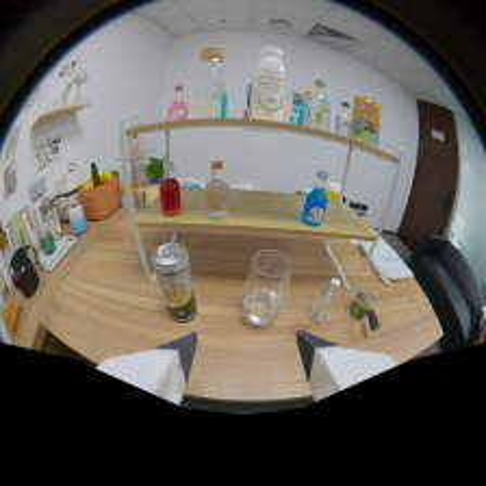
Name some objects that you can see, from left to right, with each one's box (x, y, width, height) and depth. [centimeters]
- orange basket: [78, 178, 44, 43], 59.0 cm
- two-tier wooden shelf rack: [119, 115, 285, 176], 36.3 cm
- beverage can: [152, 243, 45, 78], 24.7 cm
- red liquid bottle: [158, 163, 24, 54], 29.8 cm
- small clear glass bottle: [206, 161, 22, 58], 29.5 cm
- clear drinking glass: [243, 250, 50, 75], 26.4 cm
- blue liquid bottle: [302, 171, 26, 55], 30.2 cm
- white bottle: [310, 278, 31, 43], 31.3 cm
- white bottle: [336, 102, 15, 35], 29.3 cm
- clear drinking glass: [347, 286, 33, 35], 32.0 cm
- green lime: [349, 302, 18, 17], 32.7 cm
- beverage can: [351, 95, 29, 50], 20.6 cm

